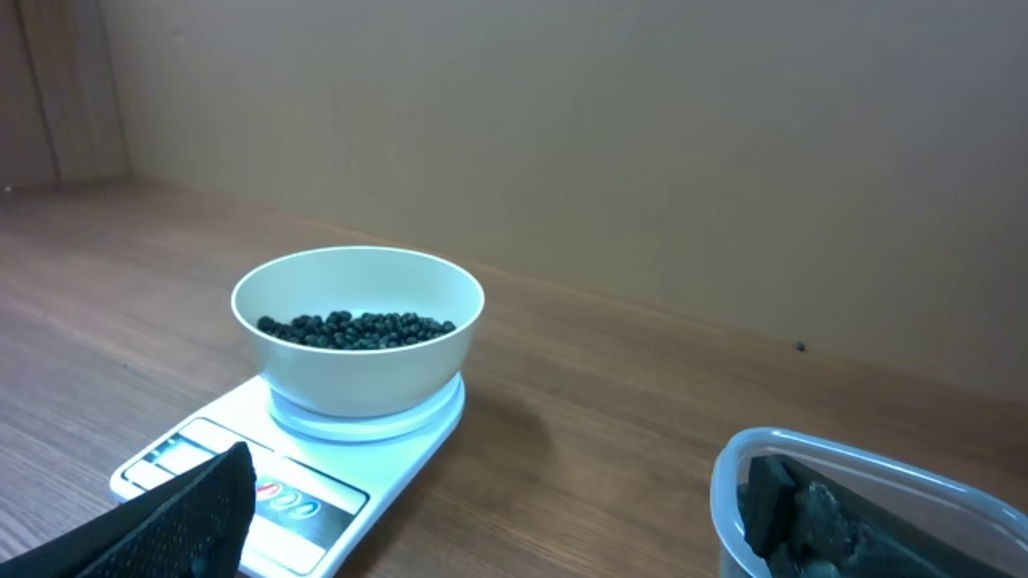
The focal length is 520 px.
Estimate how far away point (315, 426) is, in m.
0.326
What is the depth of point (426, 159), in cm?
68.6
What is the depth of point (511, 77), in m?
0.603
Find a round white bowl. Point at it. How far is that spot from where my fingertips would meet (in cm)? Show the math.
Where the fingertips would meet: pixel (507, 479), depth: about 9.5 cm
Round white bowl: pixel (362, 280), depth: about 43.5 cm
Ahead = object depth - fingertip depth = 43.5 - 9.5 = 34.0 cm
Right of the fingertips: about -12.2 cm
Down from the fingertips: about -4.1 cm
Distance = sqrt(ahead^2 + right^2 + down^2) = sqrt(34.0^2 + (-12.2)^2 + (-4.1)^2) = 36.4 cm
